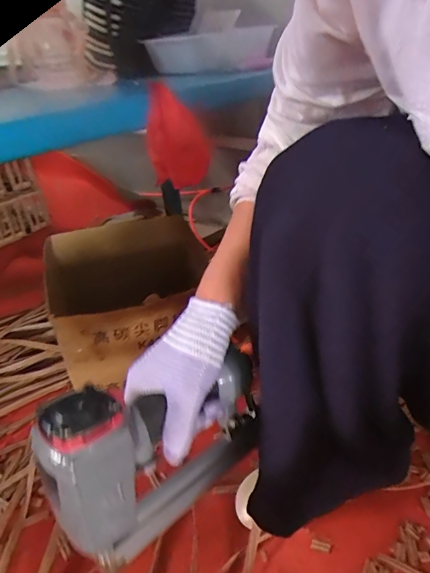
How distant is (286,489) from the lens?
1.241 feet

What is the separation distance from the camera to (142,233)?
907 millimetres

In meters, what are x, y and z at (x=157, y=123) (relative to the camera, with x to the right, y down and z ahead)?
(-0.083, -0.236, 0.565)

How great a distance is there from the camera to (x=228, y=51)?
75.9 cm

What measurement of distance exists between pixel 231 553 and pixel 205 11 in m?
0.98

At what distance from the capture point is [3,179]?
39.97 inches

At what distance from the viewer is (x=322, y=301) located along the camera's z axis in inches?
10.20

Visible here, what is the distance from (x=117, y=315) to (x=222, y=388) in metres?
0.27

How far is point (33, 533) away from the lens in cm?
55.3

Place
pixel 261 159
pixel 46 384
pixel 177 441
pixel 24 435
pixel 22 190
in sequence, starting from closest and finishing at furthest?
pixel 177 441
pixel 261 159
pixel 24 435
pixel 46 384
pixel 22 190

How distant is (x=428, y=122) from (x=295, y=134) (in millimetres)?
155

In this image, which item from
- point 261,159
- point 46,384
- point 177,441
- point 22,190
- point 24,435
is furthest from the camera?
point 22,190

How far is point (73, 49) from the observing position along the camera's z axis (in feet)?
2.38

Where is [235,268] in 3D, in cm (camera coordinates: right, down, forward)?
(1.8, -1.6, 34.5)

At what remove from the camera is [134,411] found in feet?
1.03

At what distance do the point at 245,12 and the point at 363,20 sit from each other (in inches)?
29.06

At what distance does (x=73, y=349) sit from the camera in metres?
0.59

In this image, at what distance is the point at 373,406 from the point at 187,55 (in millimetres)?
686

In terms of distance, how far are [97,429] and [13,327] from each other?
66.4 centimetres

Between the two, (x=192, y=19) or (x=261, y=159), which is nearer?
(x=261, y=159)

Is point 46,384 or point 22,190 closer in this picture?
point 46,384

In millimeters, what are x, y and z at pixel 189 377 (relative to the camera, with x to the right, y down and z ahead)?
(-20, 73, 316)

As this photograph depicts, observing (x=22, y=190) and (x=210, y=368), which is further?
(x=22, y=190)
